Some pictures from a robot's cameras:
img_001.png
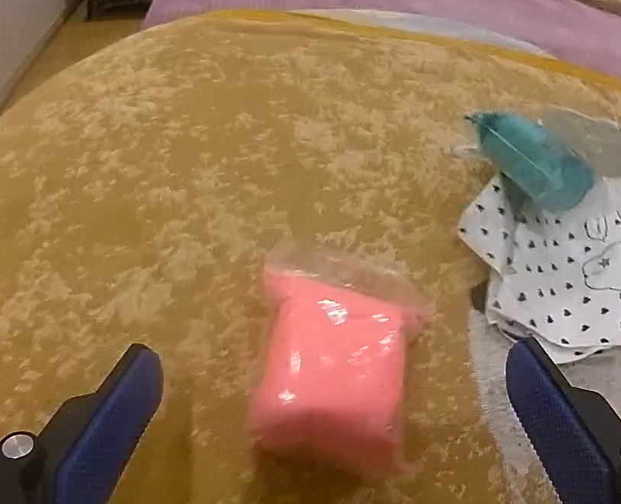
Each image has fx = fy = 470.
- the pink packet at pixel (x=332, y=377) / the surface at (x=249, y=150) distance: 11.3 centimetres
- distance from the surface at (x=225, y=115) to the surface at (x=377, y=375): 14.3 centimetres
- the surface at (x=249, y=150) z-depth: 19.7 centimetres
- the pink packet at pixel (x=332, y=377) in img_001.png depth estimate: 12.0 centimetres
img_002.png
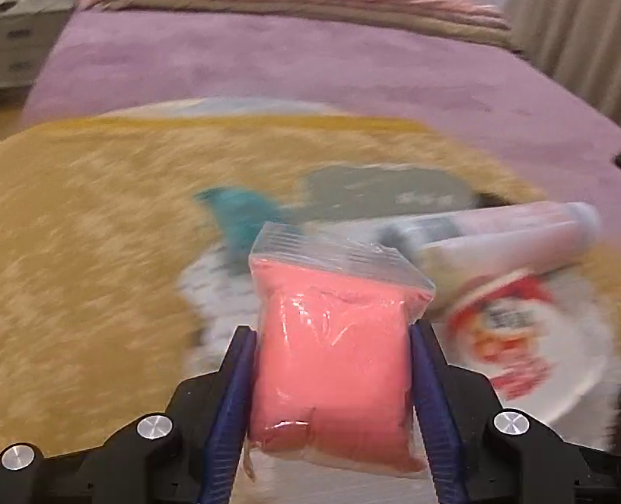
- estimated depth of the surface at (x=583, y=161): 96.5 centimetres
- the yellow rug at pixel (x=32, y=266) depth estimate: 22.6 centimetres
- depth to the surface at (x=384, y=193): 32.9 centimetres
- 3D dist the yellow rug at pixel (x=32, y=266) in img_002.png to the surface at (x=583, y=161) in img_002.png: 111.2 centimetres
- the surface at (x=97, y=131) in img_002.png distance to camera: 32.1 centimetres
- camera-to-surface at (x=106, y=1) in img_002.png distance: 121.1 centimetres
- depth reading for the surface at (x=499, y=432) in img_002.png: 7.1 centimetres
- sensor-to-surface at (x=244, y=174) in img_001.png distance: 18.8 centimetres
